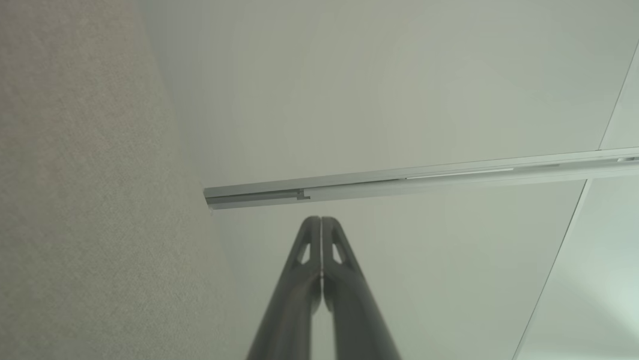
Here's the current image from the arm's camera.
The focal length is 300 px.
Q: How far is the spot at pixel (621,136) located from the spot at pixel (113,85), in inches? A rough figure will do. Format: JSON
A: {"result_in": 37}
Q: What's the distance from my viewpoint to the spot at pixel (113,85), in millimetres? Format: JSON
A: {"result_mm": 248}
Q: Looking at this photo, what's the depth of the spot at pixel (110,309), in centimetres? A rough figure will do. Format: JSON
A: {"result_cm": 21}
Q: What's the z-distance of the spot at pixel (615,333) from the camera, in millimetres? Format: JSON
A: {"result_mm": 906}
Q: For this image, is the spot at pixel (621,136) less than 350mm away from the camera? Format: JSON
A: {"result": false}
